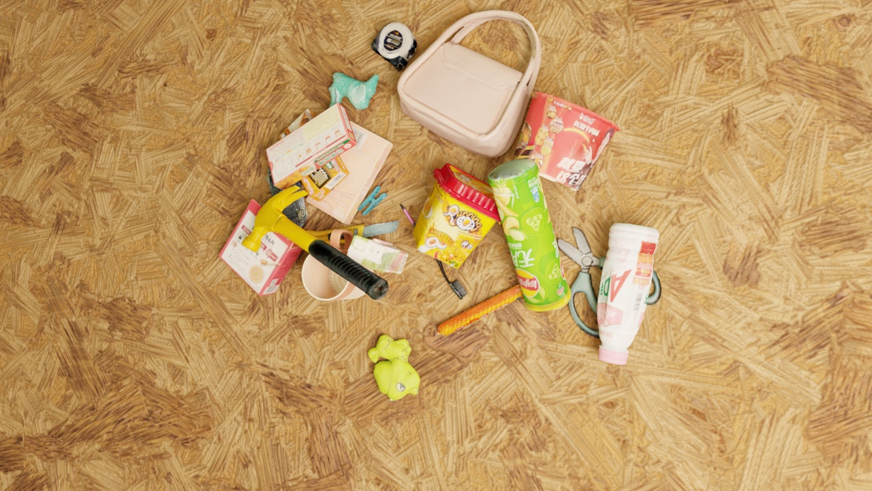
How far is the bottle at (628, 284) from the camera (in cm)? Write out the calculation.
Opposite edges: (636, 224), (610, 363)
Actual span ≈ 20.1 cm
Span in pixels = √((636 - 610)² + (363 - 224)²) = 141 px
Focal length ≈ 630 px
Depth = focal length × actual span / span in pixels = 630 × 20.1 / 141 = 89.8 cm
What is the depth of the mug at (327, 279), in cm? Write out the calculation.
Opposite edges: (334, 229), (334, 301)
Actual span ≈ 11.6 cm
Span in pixels = 301 - 229 = 72 px
Depth = focal length × actual span / span in pixels = 630 × 11.6 / 72 = 101.5 cm
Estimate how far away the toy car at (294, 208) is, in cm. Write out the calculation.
Opposite edges: (267, 168), (302, 226)
Actual span ≈ 11.8 cm
Span in pixels = √((302 - 267)² + (226 - 168)²) = 68 px
Depth = focal length × actual span / span in pixels = 630 × 11.8 / 68 = 109.3 cm
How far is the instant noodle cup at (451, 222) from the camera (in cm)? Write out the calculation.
Opposite edges: (475, 177), (436, 259)
Actual span ≈ 13.8 cm
Span in pixels = √((475 - 436)² + (259 - 177)²) = 91 px
Depth = focal length × actual span / span in pixels = 630 × 13.8 / 91 = 95.5 cm
